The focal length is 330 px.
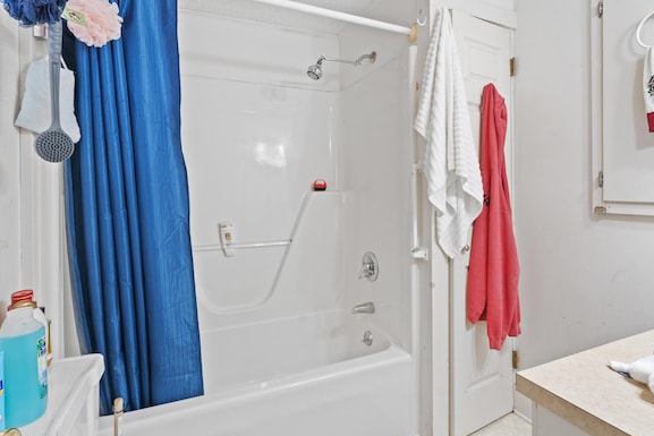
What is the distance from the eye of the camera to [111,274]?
1.15 meters

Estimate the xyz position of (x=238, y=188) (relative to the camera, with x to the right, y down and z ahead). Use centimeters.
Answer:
(-57, -19, 210)

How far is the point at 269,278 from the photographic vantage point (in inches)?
84.3

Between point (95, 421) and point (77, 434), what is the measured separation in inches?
8.0

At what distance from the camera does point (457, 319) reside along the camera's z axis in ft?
5.31

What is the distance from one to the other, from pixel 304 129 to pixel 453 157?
3.76 feet

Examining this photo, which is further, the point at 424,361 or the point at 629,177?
the point at 424,361

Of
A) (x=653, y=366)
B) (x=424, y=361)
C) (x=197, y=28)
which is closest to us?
(x=653, y=366)

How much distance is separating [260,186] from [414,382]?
4.76 feet

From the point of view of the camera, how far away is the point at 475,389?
1.69m

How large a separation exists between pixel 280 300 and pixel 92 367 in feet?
4.10

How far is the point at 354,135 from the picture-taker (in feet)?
7.23

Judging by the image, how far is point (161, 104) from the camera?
50.4 inches

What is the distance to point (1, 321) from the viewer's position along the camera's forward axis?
2.34 feet

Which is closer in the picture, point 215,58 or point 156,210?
point 156,210

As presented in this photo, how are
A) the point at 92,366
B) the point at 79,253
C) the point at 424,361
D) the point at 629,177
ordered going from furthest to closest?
the point at 424,361, the point at 629,177, the point at 79,253, the point at 92,366

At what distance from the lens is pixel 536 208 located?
174 cm

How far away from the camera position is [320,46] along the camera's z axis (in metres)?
2.31

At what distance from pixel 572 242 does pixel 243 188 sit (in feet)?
5.95

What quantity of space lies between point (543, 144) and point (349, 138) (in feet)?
3.64

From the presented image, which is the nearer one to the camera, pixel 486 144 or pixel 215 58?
pixel 486 144

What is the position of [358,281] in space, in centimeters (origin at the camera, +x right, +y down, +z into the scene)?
(20, 41, 212)

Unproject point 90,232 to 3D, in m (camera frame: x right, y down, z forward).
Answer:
(-0.84, 0.05, 1.13)
